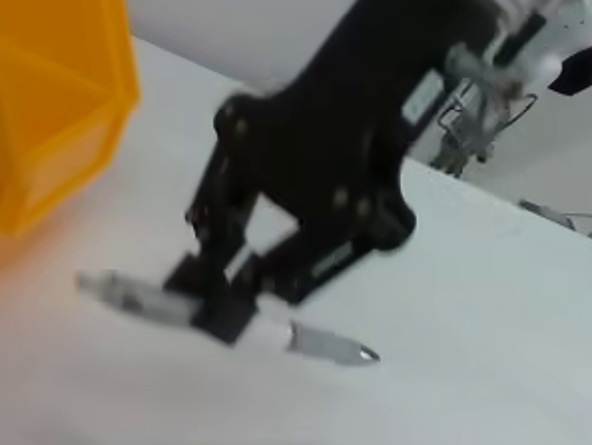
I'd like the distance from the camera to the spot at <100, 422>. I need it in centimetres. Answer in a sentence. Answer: From where the picture was taken, the spot at <100, 422> is about 44.8 centimetres away.
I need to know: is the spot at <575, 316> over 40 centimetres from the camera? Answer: yep
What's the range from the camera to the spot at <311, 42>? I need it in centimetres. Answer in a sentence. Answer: The spot at <311, 42> lies at roughly 89.8 centimetres from the camera.
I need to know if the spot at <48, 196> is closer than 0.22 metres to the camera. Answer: nope
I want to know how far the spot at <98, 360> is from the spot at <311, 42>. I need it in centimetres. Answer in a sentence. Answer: The Euclidean distance from the spot at <98, 360> to the spot at <311, 42> measures 46.4 centimetres.
